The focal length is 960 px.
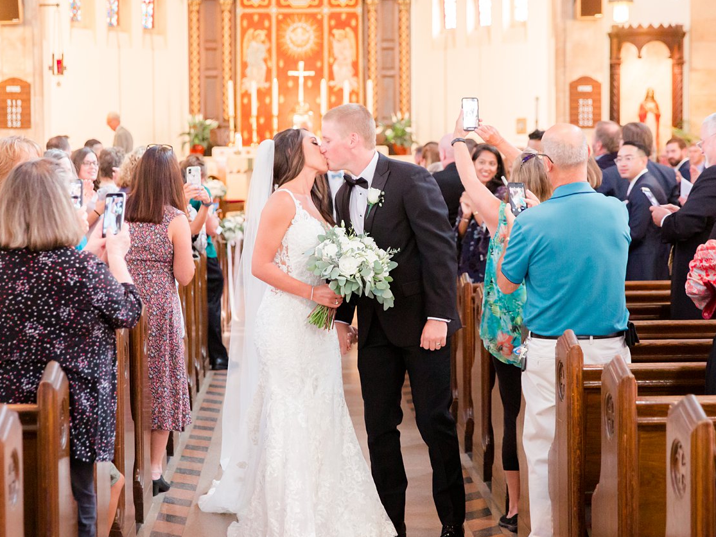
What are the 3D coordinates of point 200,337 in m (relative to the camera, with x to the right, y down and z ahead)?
(-1.25, 0.54, 7.60)

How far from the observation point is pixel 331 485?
13.3 feet

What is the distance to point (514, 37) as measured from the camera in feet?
51.8

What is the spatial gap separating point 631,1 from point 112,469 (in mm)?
11274

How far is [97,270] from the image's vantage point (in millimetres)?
2919

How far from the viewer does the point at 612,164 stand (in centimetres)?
731

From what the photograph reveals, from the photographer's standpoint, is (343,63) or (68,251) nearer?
(68,251)

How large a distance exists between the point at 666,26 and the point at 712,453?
1237 centimetres

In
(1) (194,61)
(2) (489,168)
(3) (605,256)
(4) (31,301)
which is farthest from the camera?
(1) (194,61)

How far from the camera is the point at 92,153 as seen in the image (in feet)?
20.1

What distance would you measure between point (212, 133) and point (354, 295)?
12.7 metres

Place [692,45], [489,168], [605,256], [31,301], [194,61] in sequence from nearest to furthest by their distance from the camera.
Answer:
[31,301] < [605,256] < [489,168] < [692,45] < [194,61]

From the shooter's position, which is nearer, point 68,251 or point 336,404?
point 68,251

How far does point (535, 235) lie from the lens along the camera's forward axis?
11.8 feet

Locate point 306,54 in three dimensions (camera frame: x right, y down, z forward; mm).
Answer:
(-918, -3829, 17126)

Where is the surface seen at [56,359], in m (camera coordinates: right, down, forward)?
(-0.91, 0.28, 2.93)

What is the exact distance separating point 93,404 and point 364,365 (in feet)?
4.46

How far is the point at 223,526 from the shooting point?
4.48 m

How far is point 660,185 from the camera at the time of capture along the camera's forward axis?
6551 mm

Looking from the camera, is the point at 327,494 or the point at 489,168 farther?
the point at 489,168

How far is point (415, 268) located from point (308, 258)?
445 mm

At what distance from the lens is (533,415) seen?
3749 mm

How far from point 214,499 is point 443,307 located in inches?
64.0
